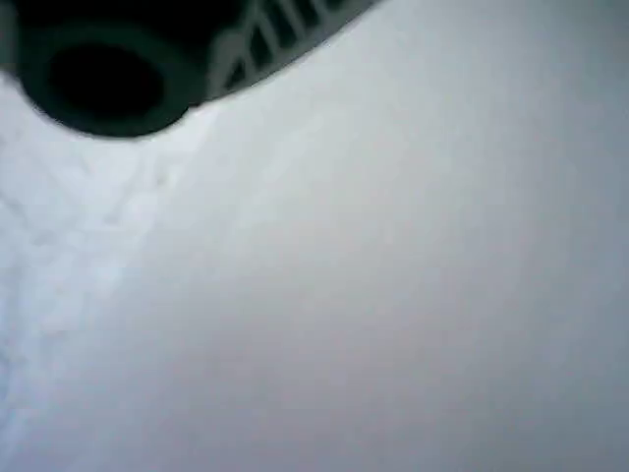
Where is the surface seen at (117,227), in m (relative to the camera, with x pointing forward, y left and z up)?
(0.210, 0.090, 0.001)

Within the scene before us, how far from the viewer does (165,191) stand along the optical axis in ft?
0.69

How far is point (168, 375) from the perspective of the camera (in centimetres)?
21.4

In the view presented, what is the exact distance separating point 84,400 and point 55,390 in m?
0.01

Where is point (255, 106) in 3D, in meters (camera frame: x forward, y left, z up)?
(0.216, 0.026, 0.059)

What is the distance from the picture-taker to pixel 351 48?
0.22 meters

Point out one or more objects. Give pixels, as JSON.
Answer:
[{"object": "black sleeve", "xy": [103, 119]}]

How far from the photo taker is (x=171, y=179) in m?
0.21

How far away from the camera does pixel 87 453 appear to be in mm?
210

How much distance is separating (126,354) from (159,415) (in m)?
0.03

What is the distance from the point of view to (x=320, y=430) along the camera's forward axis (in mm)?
226

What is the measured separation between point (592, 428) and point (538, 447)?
34mm

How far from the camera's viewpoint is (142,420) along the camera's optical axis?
0.21 metres

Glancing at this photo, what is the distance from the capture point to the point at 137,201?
0.690 ft

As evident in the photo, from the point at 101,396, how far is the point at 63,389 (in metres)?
0.02
